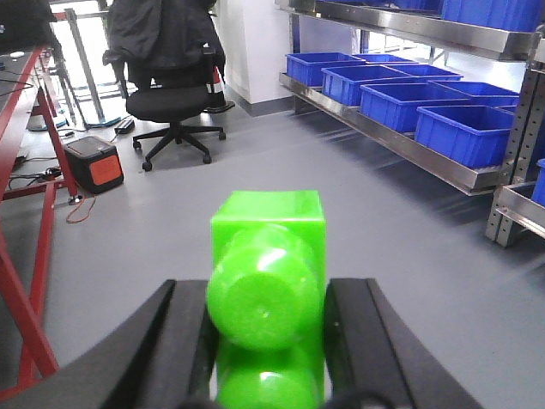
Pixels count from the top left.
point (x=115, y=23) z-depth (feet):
8
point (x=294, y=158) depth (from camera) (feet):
9
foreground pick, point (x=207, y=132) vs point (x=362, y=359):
point (x=362, y=359)
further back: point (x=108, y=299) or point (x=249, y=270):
point (x=108, y=299)
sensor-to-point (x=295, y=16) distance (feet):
10
